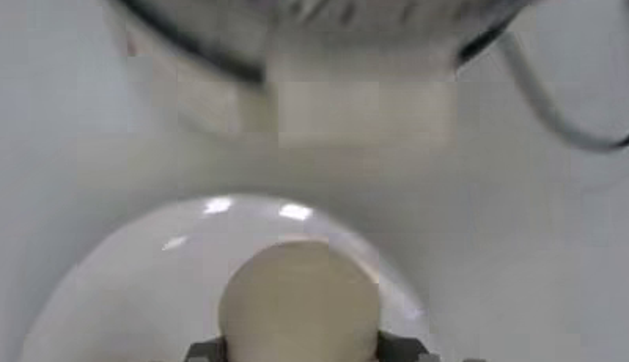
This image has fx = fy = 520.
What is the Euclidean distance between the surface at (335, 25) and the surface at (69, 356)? 29 centimetres
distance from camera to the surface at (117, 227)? 38 centimetres
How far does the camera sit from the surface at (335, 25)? 21 centimetres
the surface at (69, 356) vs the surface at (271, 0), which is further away the surface at (69, 356)
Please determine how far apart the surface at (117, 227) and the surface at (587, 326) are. 40 centimetres
